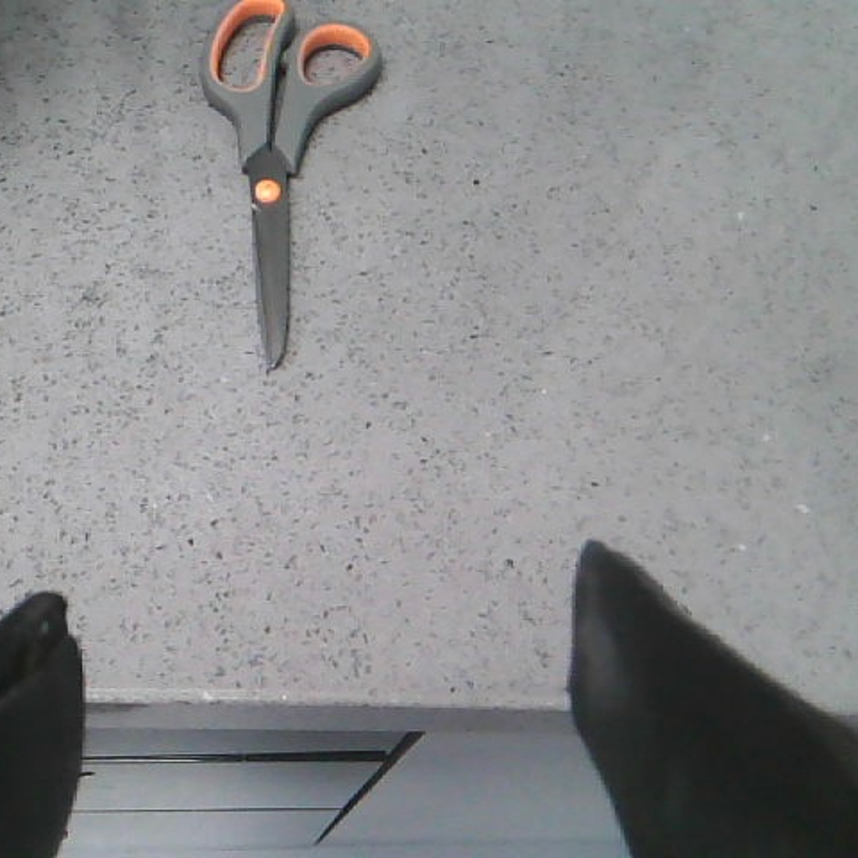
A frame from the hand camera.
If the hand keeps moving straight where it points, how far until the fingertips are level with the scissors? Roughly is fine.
291 millimeters
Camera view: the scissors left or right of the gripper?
Left
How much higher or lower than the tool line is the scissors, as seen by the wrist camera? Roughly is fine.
Up by 49 millimeters
